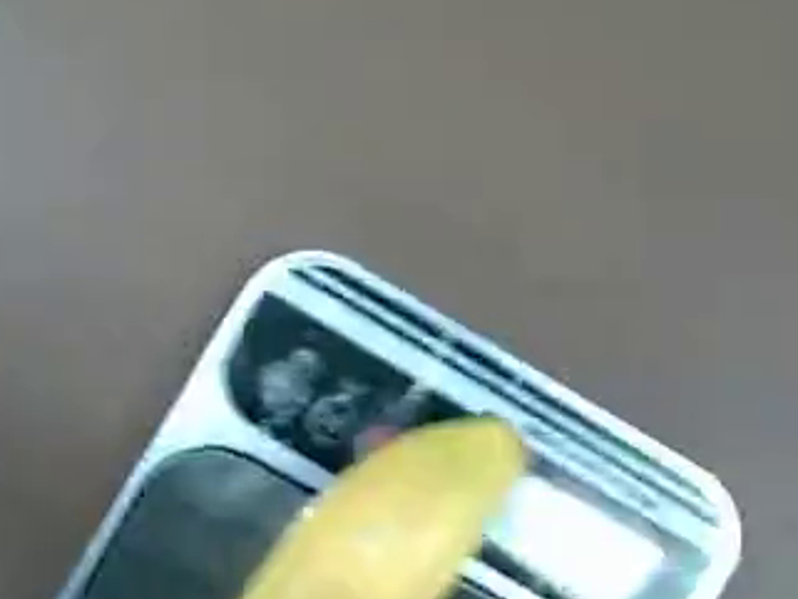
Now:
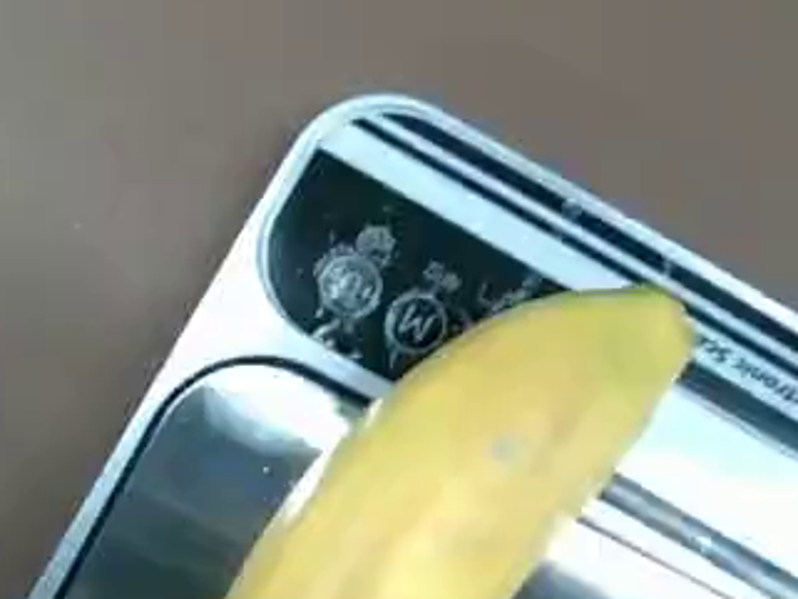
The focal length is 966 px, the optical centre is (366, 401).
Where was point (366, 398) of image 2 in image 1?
[294, 481]
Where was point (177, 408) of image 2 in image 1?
[157, 481]
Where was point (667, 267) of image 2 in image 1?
[517, 382]
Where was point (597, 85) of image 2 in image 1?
[485, 231]
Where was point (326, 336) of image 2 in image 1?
[267, 427]
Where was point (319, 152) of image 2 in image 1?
[265, 293]
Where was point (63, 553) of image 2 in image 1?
[75, 581]
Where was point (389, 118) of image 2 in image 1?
[316, 268]
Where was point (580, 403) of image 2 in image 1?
[430, 490]
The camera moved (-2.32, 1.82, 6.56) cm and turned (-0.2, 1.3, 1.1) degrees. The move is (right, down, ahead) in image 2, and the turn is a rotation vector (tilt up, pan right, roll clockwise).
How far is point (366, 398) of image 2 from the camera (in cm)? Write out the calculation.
Match in image 1: (294, 481)
Lens distortion: small
Corrected for the turn = (294, 481) rotated by (0.2, -1.3, -1.1) degrees = (273, 479)
Parallax in x = 273 − 366 = -93 px
Pixels from centre = 273 − 366 = -93 px
Depth = (focal length × move right − pixels from centre × move ahead) ÷ parallax = (966 × (-2.32) − (-93) × 6.56) ÷ (-93) = (-2241.12 − (-610.08)) ÷ (-93) = -1631.04 ÷ (-93) = 17.5 cm
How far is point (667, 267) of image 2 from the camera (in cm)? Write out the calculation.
Match in image 1: (517, 382)
Lens distortion: small
Corrected for the turn = (517, 382) rotated by (0.2, -1.3, -1.1) degrees = (494, 376)
Parallax in x = 494 − 667 = -173 px
Pixels from centre = 494 − 366 = 128 px
Depth = (focal length × move right − pixels from centre × move ahead) ÷ parallax = (966 × (-2.32) − 128 × 6.56) ÷ (-173) = (-2241.12 − 839.68) ÷ (-173) = -3080.8 ÷ (-173) = 17.8 cm
